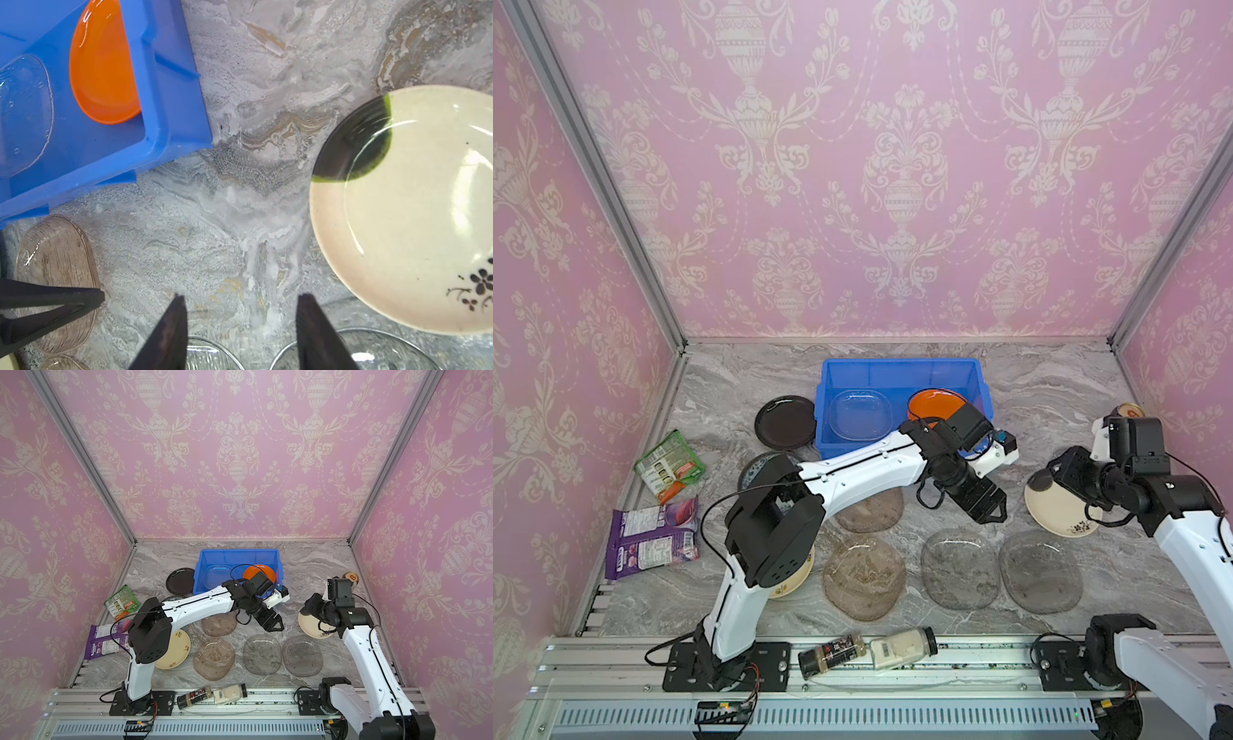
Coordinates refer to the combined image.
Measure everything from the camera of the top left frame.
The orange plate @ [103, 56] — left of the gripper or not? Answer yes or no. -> Yes
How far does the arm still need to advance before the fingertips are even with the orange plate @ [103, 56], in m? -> 0.281
